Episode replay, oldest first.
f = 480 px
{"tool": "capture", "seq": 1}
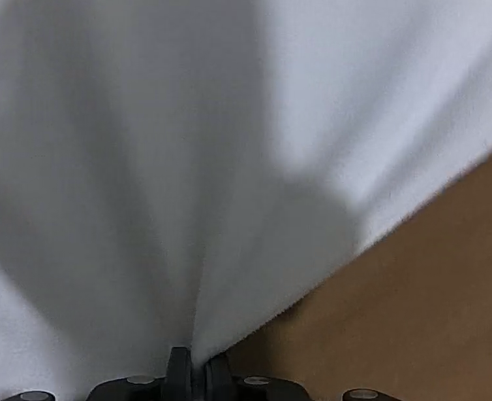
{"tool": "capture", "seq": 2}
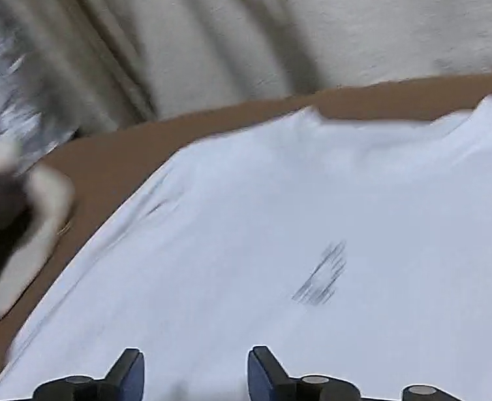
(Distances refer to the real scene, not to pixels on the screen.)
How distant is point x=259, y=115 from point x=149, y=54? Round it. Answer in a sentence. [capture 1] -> Point x=149, y=54 and point x=259, y=115 sit about 4cm from each other.
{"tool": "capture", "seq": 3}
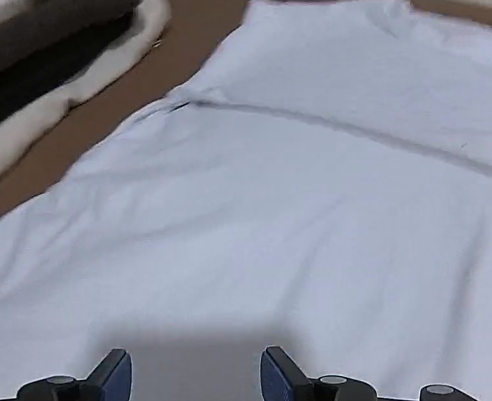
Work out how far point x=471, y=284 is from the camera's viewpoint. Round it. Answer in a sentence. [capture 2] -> Point x=471, y=284 sits 24cm from the camera.
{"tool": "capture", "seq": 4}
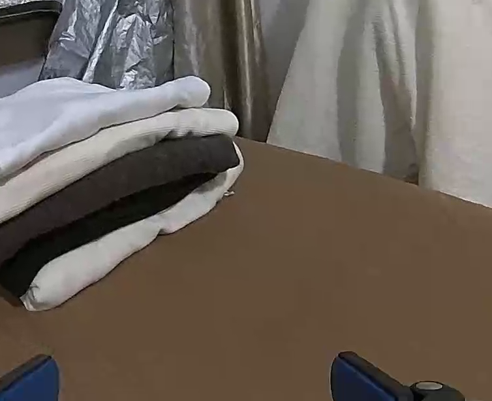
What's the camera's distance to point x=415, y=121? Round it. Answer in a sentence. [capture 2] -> The range from the camera to point x=415, y=121 is 40cm.
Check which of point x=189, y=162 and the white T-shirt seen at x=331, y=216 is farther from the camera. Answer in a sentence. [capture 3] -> Ranking point x=189, y=162 and the white T-shirt seen at x=331, y=216 by depth, the farther comes out as point x=189, y=162.
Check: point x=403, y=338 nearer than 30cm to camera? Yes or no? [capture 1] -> yes
